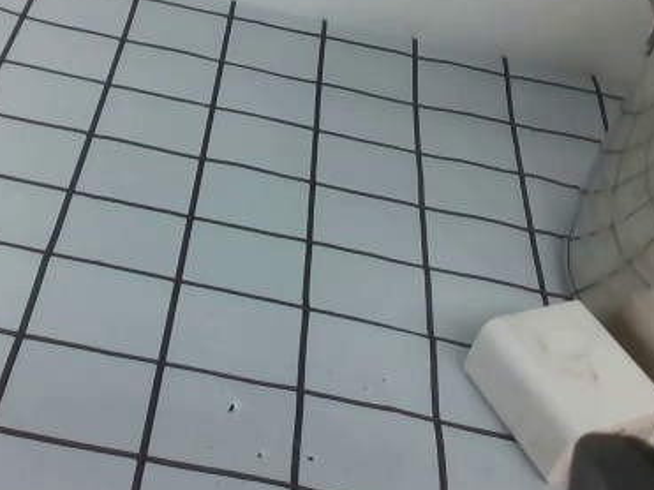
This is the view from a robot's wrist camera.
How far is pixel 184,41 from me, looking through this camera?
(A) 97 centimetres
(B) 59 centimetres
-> (B)
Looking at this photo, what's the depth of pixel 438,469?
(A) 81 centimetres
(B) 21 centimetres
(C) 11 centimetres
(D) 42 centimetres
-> (D)
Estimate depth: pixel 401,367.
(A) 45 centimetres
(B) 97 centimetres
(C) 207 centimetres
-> (A)
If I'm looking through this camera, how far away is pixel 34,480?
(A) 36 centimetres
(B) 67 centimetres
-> (A)
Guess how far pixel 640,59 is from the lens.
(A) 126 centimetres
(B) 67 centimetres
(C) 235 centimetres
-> (B)
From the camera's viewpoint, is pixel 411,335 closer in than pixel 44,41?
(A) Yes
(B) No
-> (A)
